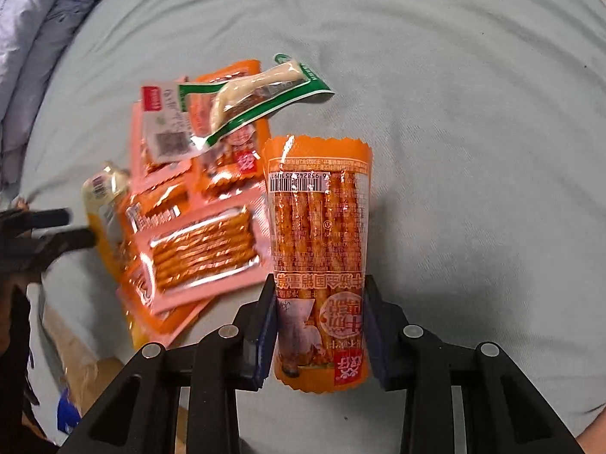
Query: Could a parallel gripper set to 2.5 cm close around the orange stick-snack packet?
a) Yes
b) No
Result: b)
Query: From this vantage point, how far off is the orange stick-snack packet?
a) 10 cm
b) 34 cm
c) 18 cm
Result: a)
